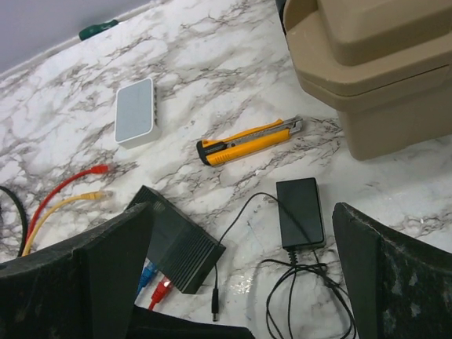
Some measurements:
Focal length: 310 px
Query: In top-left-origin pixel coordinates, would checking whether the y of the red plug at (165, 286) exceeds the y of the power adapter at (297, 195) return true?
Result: yes
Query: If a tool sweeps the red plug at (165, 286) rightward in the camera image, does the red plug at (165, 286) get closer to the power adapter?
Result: yes
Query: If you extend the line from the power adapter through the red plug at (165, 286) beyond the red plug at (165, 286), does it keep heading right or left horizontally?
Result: left
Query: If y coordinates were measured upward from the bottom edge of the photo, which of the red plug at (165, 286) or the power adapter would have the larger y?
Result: the power adapter
